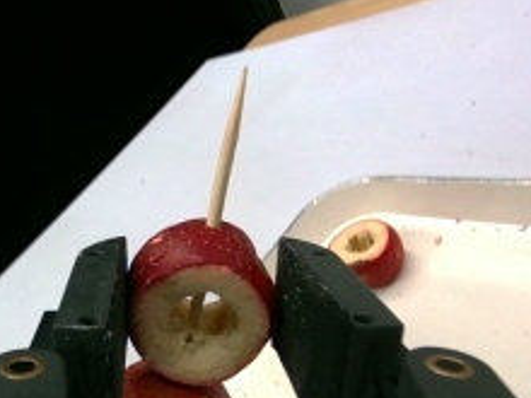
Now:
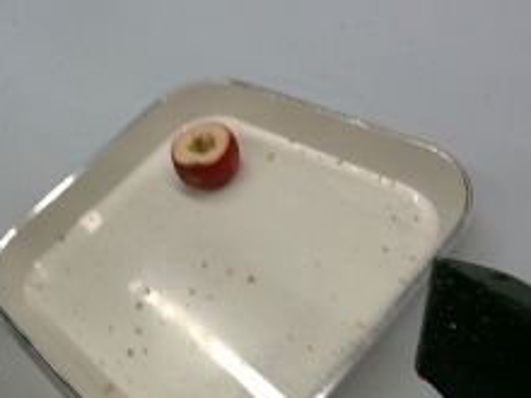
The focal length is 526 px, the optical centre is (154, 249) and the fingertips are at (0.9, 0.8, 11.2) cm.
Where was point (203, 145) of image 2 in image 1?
[360, 244]
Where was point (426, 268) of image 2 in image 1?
out of view
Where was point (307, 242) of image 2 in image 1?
[516, 319]
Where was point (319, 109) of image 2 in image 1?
[481, 181]
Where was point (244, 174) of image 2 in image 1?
[414, 263]
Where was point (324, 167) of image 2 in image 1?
[506, 238]
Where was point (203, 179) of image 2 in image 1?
[370, 276]
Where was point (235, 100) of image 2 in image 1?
[382, 194]
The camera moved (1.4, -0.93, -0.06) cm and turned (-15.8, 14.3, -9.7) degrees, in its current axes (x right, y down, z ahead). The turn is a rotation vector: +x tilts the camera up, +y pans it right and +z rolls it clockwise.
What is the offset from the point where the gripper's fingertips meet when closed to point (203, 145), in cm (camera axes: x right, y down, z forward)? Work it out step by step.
Match in image 1: (360, 244)
Lens distortion: small
Corrected for the turn = (360, 244) rotated by (15.8, -14.3, 9.7) degrees = (234, 123)
Parallax in x = 234 - 203 = 31 px
Pixels from centre = 234 - 154 = 80 px
Depth = (focal length · move right - pixels from centre · move ahead) / parallax = (526 · 1.4 - 80 · (-0.06)) / 31 = (736.4 - (-4.8)) / 31 = 741.2 / 31 = 23.9 cm
Right of the camera = (x - centre x) · depth / focal length = (203 - 154) · 23.9 / 526 = 2.2 cm
Down from the camera = (y - centre y) · depth / focal length = (145 - 249) · 23.9 / 526 = -4.7 cm
From the fingertips = (right, down, depth) - fingertips = (2.2, -4.7, 23.9) - (0.9, 0.8, 11.2) = (1.3, -5.5, 12.7) cm
Between the fingers? no
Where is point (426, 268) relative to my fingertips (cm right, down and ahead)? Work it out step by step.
Match in image 1: out of view, so can't triangulate
Estimated depth ≈ 16.4 cm
Right of the camera = (x - centre x) · depth / focal length = (426 - 154) · 16.4 / 526 = 8.5 cm
Down from the camera = (y - centre y) · depth / focal length = (268 - 249) · 16.4 / 526 = 0.6 cm
From the fingertips = (right, down, depth) - fingertips = (8.5, 0.6, 16.4) - (0.9, 0.8, 11.2) = (7.6, -0.2, 5.2) cm
Between the fingers? no
